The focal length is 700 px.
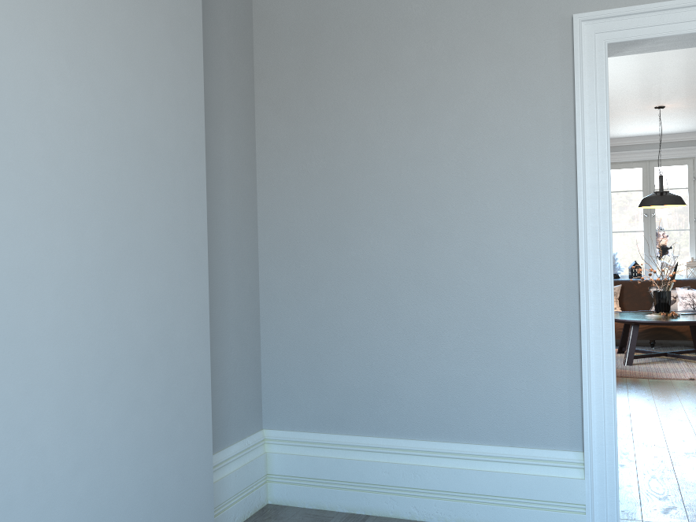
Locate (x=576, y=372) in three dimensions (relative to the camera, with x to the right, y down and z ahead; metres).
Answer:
(0.97, 0.48, 2.97)

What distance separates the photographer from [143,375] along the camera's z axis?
86.1 inches

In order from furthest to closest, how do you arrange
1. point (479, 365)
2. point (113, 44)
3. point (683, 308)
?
point (683, 308), point (479, 365), point (113, 44)

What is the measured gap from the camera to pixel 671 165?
942 centimetres

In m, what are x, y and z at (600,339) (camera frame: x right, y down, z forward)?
(1.05, 0.33, 2.92)

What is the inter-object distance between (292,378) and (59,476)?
1.67 m

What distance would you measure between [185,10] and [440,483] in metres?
2.23

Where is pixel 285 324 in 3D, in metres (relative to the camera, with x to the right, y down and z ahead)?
(-0.31, 0.32, 3.45)

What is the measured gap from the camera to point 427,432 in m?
3.21

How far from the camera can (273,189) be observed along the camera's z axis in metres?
3.47

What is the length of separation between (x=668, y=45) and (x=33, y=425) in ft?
9.14

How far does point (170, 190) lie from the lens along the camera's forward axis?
2338 millimetres

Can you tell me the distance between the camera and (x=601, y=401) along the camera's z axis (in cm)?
292

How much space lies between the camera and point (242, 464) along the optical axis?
325 cm

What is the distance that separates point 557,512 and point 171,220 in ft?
6.59

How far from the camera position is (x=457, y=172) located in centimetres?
314

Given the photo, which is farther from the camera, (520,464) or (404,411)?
(404,411)

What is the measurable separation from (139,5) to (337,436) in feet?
6.90

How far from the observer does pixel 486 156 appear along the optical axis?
3.09m

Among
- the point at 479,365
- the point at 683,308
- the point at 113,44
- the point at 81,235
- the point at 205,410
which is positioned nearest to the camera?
the point at 81,235

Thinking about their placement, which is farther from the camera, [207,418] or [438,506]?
[438,506]

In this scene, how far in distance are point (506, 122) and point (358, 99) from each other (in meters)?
0.71

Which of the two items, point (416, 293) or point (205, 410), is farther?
point (416, 293)
